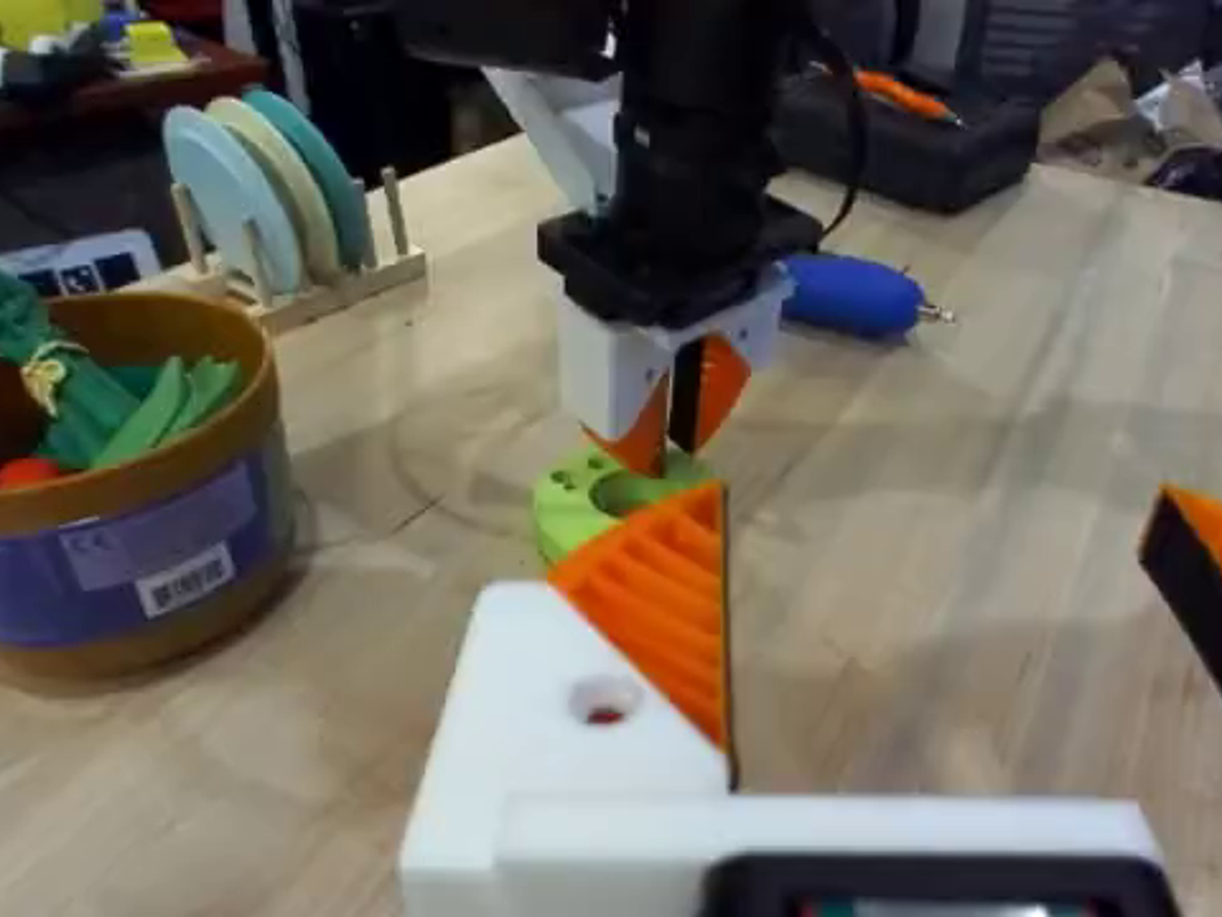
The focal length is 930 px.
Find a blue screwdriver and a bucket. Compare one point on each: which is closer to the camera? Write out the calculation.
Blue screwdriver: at (859, 301), depth ≈ 57.6 cm
Bucket: at (95, 571), depth ≈ 30.7 cm
Comparison: 30.7 < 57.6
Answer: bucket
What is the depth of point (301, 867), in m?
0.29
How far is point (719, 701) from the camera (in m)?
0.14
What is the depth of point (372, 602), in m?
0.39
